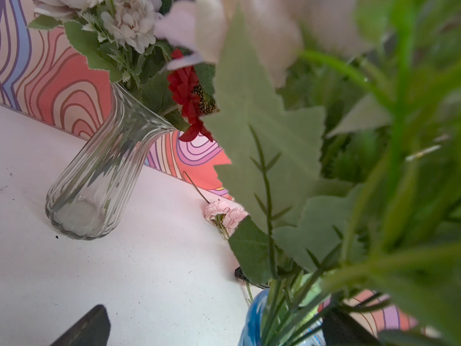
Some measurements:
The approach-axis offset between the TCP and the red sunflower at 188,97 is 13.4 centimeters.
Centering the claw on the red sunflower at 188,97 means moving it 2.2 centimeters left and 7.1 centimeters up.
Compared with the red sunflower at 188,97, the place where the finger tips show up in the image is lower.
